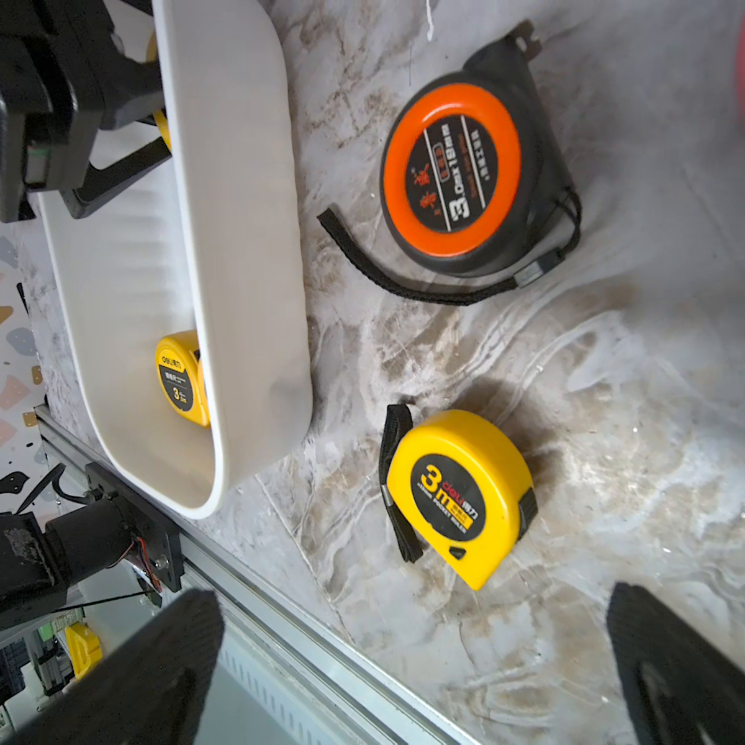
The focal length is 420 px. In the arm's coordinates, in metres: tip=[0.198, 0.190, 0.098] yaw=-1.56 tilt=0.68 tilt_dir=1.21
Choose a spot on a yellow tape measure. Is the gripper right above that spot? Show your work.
Yellow tape measure: pixel (458, 491)
Going straight down, the gripper lands at: (551, 467)
Gap right in the picture ≈ -0.025 m
Gap up in the picture ≈ -0.007 m
Picture right, in the arm's axes = (cos(yaw), sin(yaw)) = (cos(-1.56), sin(-1.56)) = (0.011, -1.000)
Picture up, in the arm's axes = (-sin(yaw), cos(yaw)) = (1.000, 0.011)
Move = gap right * picture right + gap up * picture up = -0.025 * (0.011, -1.000) + (-0.007) * (1.000, 0.011) = (-0.007, 0.025) m
Goal = tip + move = (0.198, 0.190) + (-0.007, 0.025) = (0.191, 0.215) m
Length of the move = sqrt((-0.007)^2 + 0.025^2) = 0.026 m
Lined up (within 0.02 m)? 0.026 >= 0.02, so no
